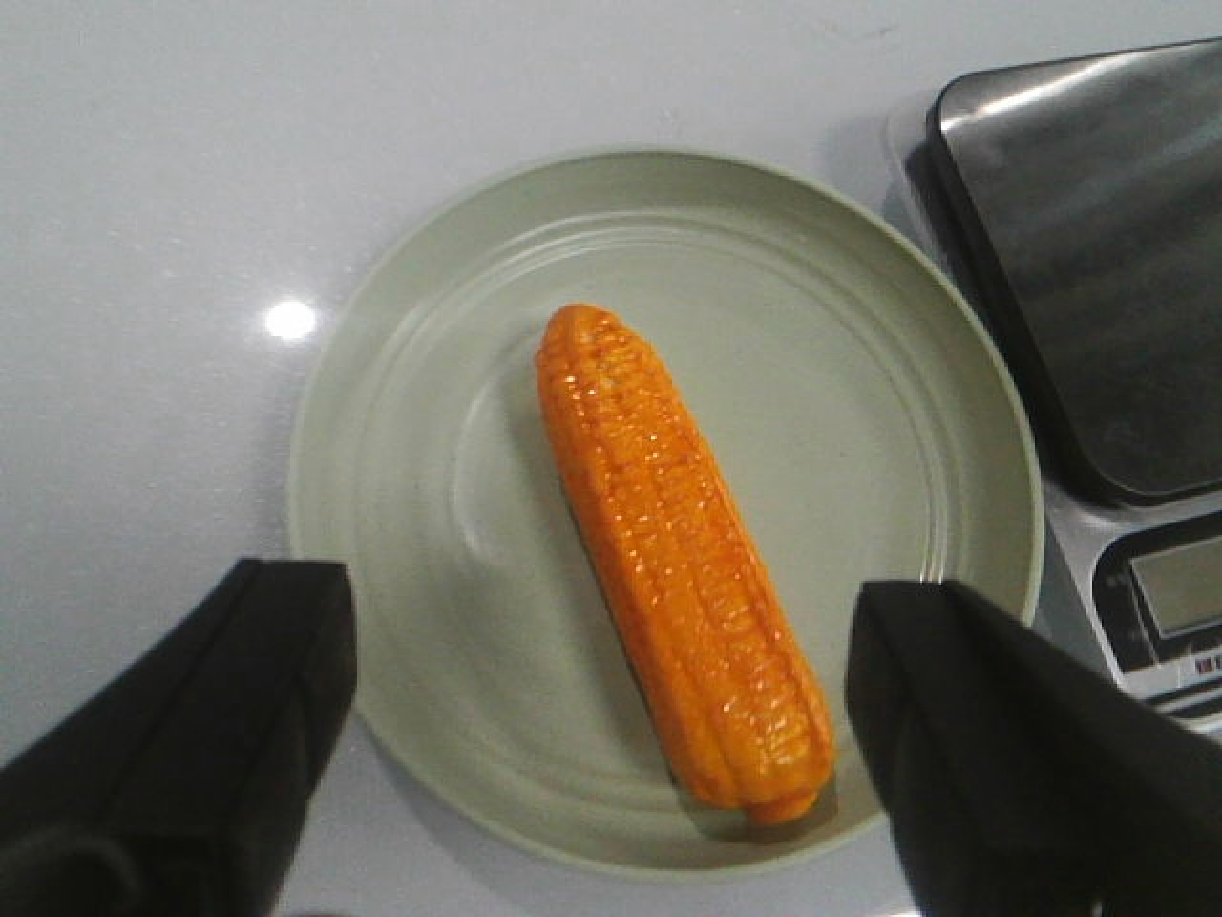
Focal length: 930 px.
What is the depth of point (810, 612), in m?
0.256
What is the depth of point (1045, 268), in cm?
26.9
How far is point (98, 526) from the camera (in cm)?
25.3
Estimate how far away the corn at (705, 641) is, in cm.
22.8
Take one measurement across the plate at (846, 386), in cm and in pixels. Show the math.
True size: about 19.7 cm
Edges: (439, 796), (870, 217)
Size in pixels = sqrt((870 - 439)^2 + (796 - 217)^2) = 722 px
